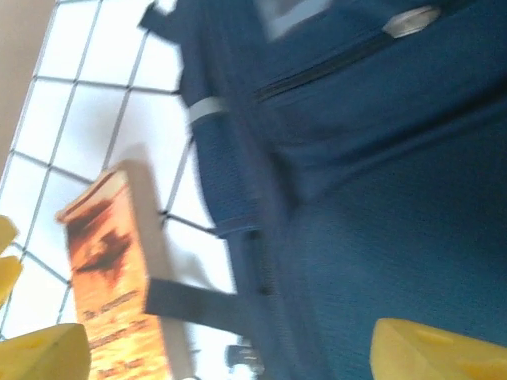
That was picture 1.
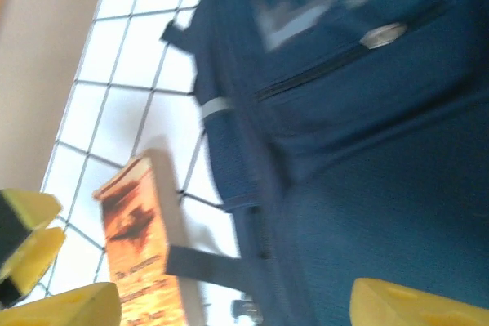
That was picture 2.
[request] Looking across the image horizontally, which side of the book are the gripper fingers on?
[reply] right
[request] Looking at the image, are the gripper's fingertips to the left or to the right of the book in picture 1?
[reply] right
